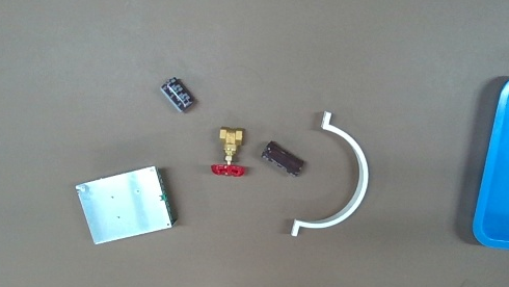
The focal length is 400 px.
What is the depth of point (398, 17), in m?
0.593
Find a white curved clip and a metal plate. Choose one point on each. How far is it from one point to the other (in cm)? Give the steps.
White curved clip: at (363, 182), depth: about 61.5 cm
Metal plate: at (125, 205), depth: about 62.0 cm
Gap in the image plane: about 36.7 cm
Depth gap = 62.0 - 61.5 = 0.5 cm
Total distance = sqrt(gap in the image plane^2 + depth gap^2) = sqrt(36.7^2 + 0.5^2) = 36.7 cm
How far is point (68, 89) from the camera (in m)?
0.628
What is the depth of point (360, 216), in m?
0.648
